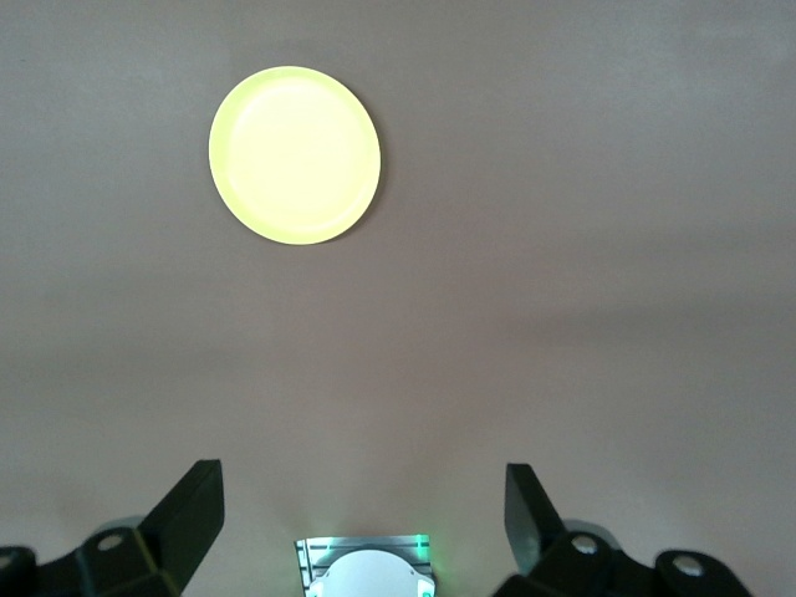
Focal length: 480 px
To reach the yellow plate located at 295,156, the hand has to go left.
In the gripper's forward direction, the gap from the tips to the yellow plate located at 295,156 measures 39.0 cm.
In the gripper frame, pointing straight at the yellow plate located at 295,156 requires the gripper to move up.
